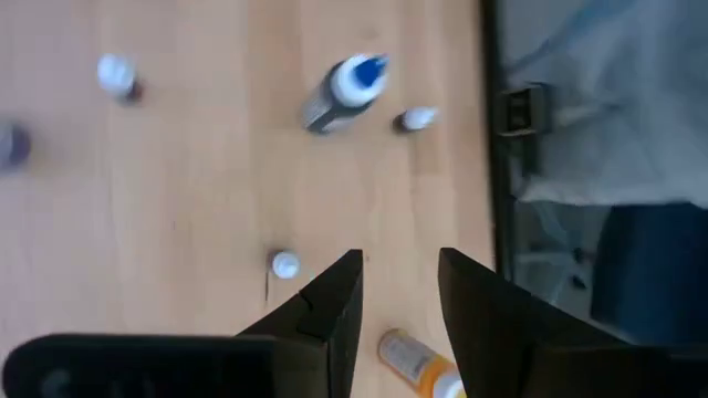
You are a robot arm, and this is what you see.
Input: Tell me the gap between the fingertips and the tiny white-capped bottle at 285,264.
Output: About 15.7 cm.
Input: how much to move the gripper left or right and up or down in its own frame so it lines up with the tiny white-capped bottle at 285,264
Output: Left: 6.1 cm; down: 7.2 cm.
